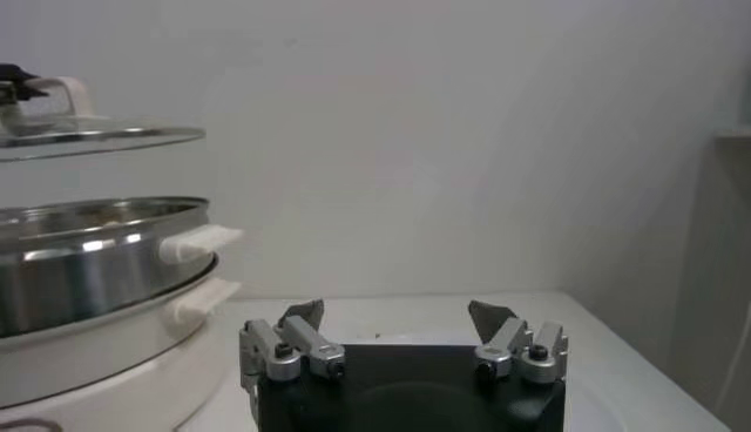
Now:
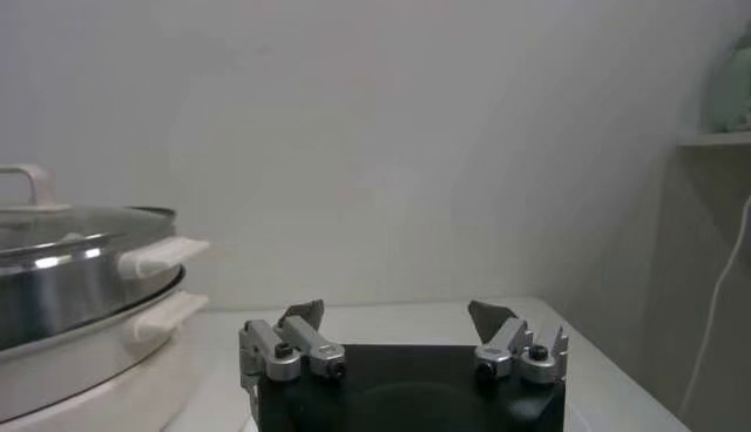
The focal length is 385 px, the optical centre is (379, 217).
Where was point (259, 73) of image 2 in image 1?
[287, 64]
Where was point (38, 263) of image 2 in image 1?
[85, 246]
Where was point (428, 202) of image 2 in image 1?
[454, 194]
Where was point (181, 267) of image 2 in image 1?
[214, 254]
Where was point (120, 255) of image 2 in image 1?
[161, 240]
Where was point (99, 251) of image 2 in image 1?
[139, 237]
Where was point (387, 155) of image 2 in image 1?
[413, 146]
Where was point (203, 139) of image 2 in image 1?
[231, 129]
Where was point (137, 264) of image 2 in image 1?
[177, 249]
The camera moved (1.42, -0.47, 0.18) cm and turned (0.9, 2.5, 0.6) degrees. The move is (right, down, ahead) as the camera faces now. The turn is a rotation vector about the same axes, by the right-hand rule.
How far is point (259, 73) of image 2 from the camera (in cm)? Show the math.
In image 1: (287, 64)
Lens distortion: small
Corrected for the turn = (287, 64) rotated by (-0.9, -2.5, -0.6) degrees = (268, 70)
Disparity in x = 268 - 259 = 9 px, too small to triangulate
Depth ≈ 65.3 cm
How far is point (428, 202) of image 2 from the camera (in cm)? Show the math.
In image 1: (454, 194)
Lens distortion: small
Corrected for the turn = (454, 194) rotated by (-0.9, -2.5, -0.6) degrees = (436, 200)
Disparity in x = 436 - 428 = 8 px, too small to triangulate
Depth ≈ 69.6 cm
